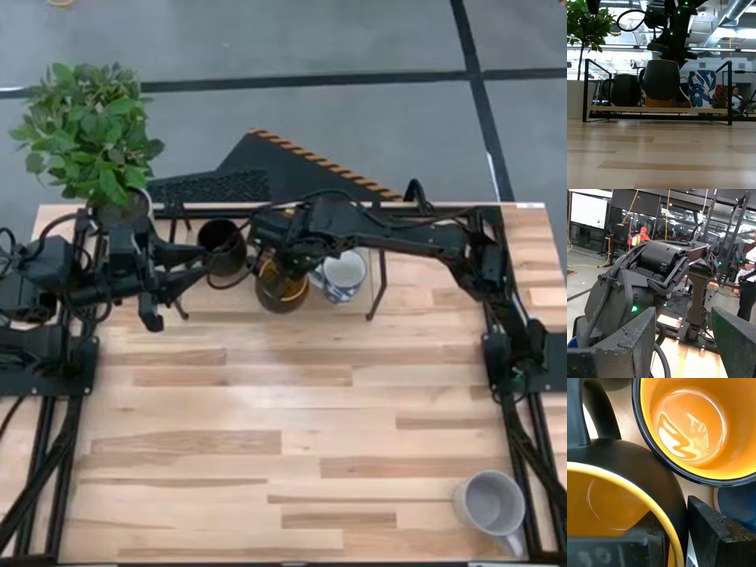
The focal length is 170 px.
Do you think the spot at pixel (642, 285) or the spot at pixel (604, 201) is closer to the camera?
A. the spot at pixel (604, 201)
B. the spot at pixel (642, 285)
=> B
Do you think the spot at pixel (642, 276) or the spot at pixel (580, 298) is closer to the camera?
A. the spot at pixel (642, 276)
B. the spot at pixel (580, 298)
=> A
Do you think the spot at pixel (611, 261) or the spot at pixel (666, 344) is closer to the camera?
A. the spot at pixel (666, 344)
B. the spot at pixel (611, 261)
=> A
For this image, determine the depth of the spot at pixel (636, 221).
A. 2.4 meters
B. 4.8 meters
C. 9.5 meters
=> B
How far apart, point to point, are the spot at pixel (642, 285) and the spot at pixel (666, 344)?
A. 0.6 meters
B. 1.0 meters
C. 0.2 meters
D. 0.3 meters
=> A
